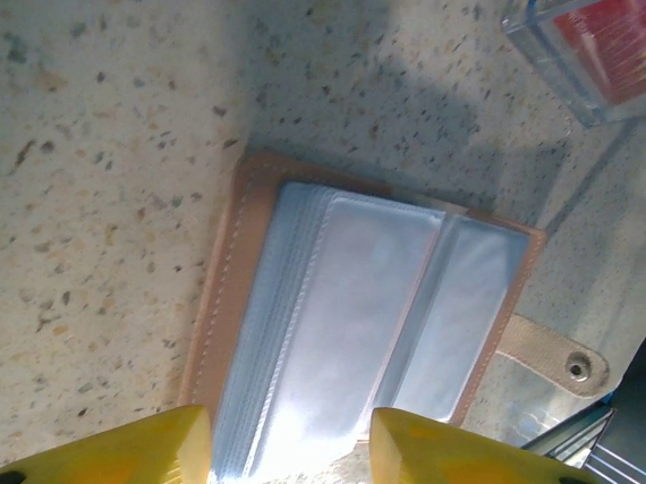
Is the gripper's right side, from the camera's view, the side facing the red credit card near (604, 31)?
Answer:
yes
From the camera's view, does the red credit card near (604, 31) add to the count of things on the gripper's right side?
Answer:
yes
